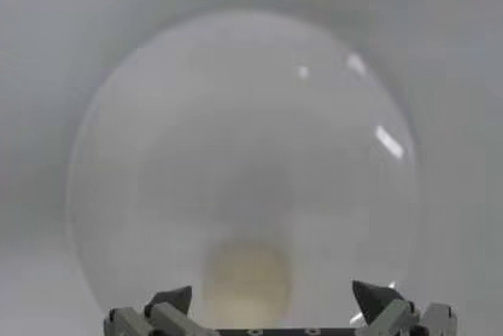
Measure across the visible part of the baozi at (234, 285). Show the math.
Actual span ≈ 8.0 cm
Edges: (203, 285), (291, 285)
Span in the image = 291 − 203 = 88 px
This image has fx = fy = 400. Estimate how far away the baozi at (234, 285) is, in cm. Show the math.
Depth = focal length × actual span ÷ span in the image = 400 × 8.0 ÷ 88 = 36.4 cm
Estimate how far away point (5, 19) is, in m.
0.298
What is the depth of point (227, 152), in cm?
34.5
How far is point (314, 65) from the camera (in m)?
0.355
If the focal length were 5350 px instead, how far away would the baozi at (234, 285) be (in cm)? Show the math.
Depth = focal length × actual span ÷ span in the image = 5350 × 8.0 ÷ 88 = 486.4 cm
